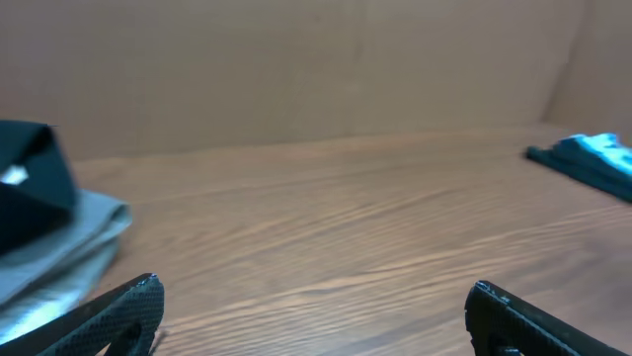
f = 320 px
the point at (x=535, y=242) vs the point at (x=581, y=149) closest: The point at (x=535, y=242)
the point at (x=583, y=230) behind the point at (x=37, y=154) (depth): 16 cm
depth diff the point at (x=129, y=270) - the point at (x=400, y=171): -25 cm
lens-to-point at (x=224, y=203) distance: 45 cm
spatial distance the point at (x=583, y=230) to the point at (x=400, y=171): 28 cm
